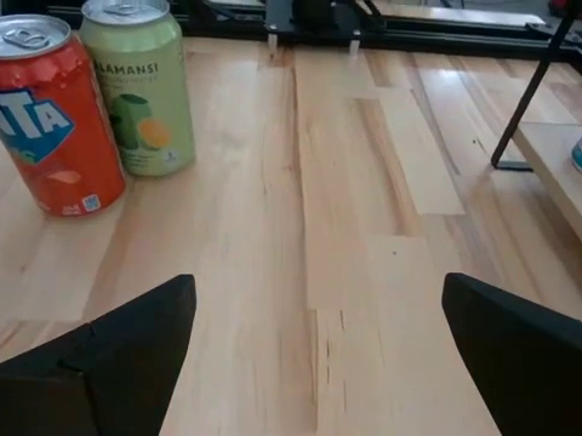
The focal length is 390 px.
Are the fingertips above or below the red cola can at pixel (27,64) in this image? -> below
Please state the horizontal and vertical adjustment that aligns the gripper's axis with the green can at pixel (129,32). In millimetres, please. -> 108 millimetres left, 80 millimetres up
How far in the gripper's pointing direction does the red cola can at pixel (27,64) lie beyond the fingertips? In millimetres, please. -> ~129 millimetres
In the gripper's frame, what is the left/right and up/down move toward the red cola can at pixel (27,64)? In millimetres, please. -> 150 millimetres left, 61 millimetres up
